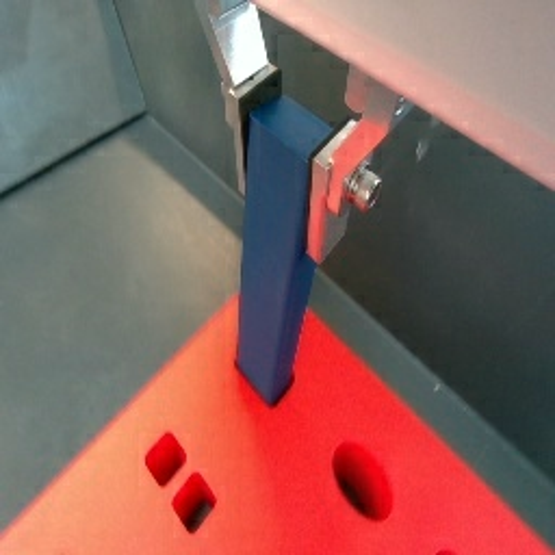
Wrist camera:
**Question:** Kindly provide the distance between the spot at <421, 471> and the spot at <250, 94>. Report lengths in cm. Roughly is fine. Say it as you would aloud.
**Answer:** Eighteen centimetres

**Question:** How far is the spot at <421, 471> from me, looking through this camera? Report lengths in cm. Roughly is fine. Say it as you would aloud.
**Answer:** Twenty centimetres

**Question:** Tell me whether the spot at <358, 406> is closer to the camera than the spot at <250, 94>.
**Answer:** No

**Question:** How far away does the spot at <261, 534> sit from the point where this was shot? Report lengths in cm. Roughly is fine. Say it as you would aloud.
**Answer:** Seventeen centimetres

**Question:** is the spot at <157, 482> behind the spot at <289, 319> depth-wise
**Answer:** Yes

